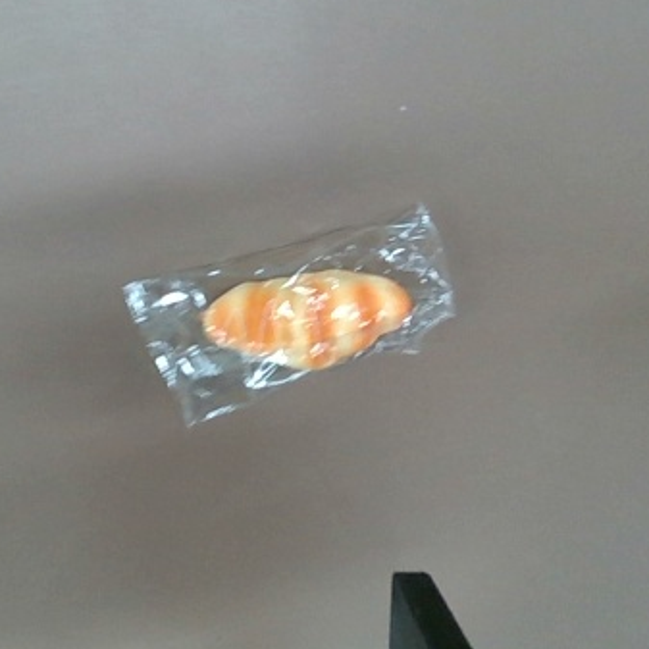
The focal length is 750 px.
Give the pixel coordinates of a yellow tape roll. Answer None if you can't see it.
None
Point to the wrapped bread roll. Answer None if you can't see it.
(295, 316)
